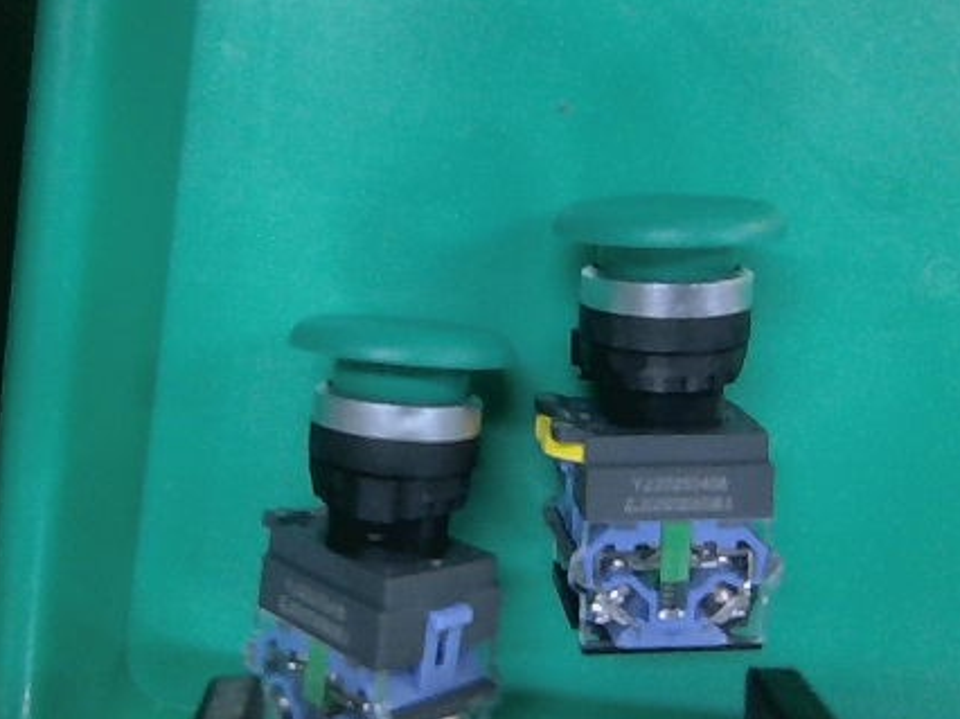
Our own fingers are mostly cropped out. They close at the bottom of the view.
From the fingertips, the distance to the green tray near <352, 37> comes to 120 millimetres.
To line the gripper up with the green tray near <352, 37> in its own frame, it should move 25 millimetres left and 109 millimetres up.
